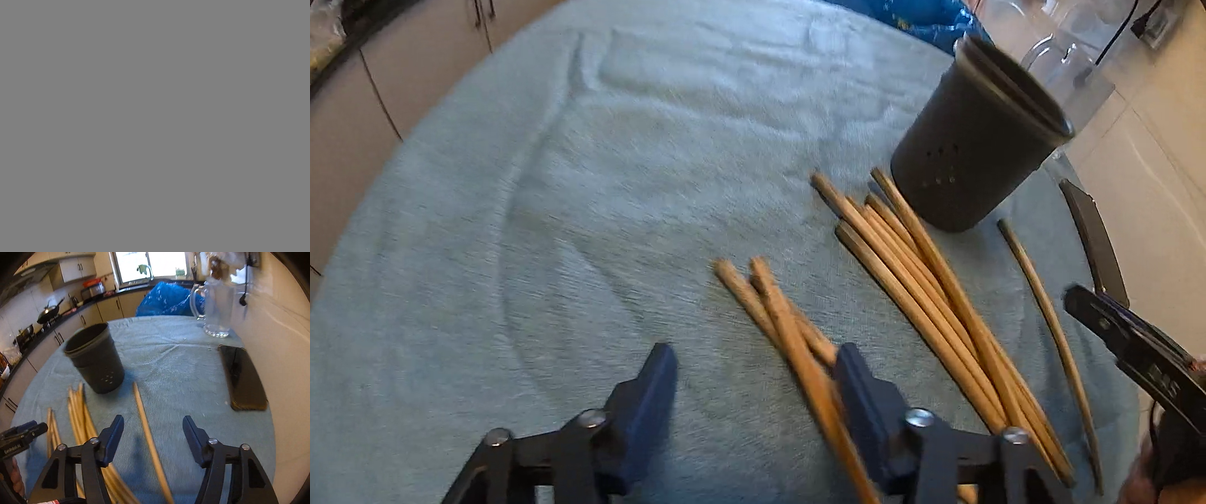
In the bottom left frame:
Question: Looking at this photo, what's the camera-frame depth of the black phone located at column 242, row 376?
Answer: About 17.4 cm

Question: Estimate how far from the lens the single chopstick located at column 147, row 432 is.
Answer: About 14.6 cm

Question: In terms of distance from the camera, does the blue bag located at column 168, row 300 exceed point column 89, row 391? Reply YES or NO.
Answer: YES

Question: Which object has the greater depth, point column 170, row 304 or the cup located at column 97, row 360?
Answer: Point column 170, row 304

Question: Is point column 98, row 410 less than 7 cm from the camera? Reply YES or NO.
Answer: NO

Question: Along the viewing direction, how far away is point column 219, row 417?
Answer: About 14.6 cm

